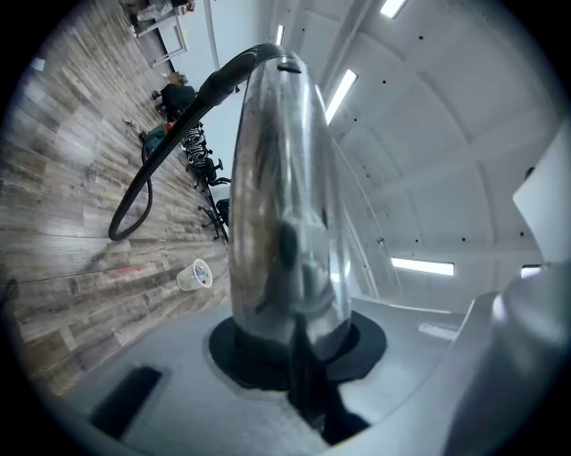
Query: Say the depth of point (x=367, y=297). Use m.
Result: 3.09
Query: Distance, point (x=367, y=297) to point (x=411, y=272) in m?
Result: 1.32
Query: Next, the distance between point (x=412, y=252) and point (x=173, y=215). Use m.
Result: 4.36
Query: am i right that point (x=411, y=272) is further from camera than point (x=173, y=215)
Result: yep
Query: Work out how far point (x=383, y=197) is from point (x=412, y=259). Use m.
Result: 1.63
